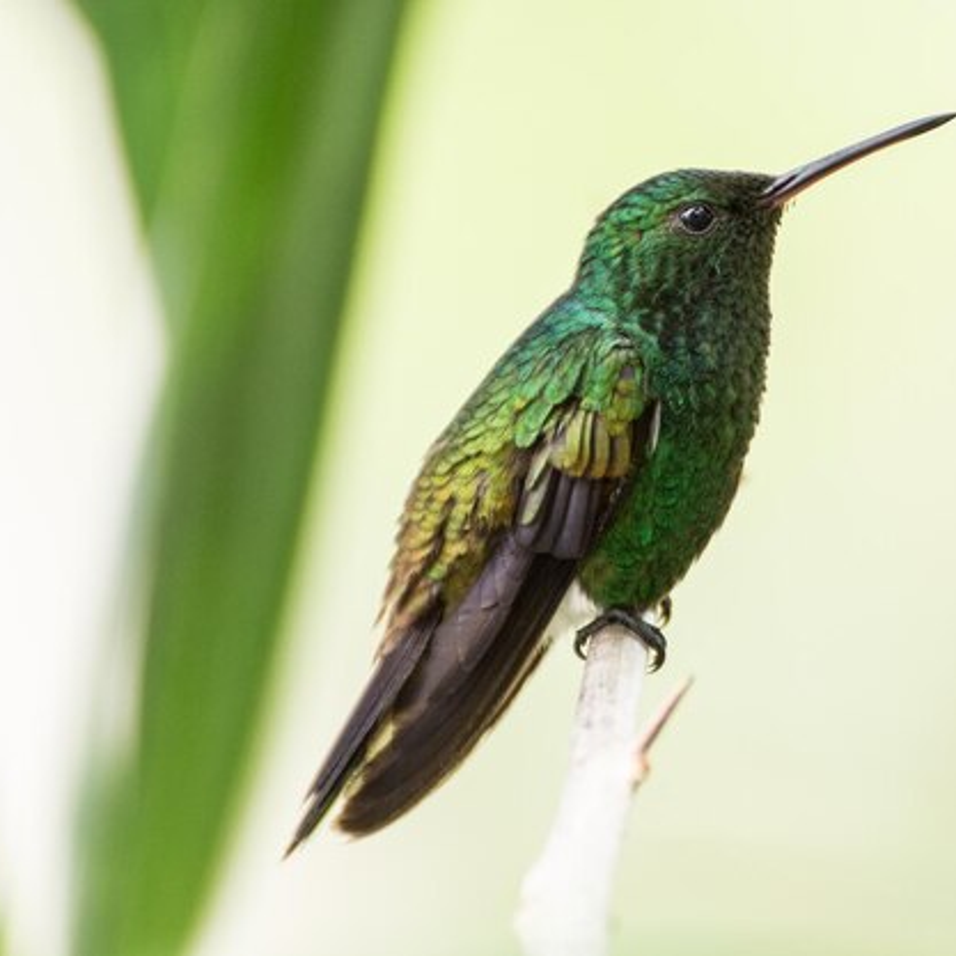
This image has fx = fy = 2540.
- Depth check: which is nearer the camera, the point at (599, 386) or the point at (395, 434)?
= point at (599, 386)
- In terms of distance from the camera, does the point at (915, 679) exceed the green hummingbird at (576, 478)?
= Yes.
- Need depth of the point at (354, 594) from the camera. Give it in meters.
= 0.266
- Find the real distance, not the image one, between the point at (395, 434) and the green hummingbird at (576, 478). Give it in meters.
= 0.042
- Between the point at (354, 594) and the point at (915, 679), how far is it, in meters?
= 0.062
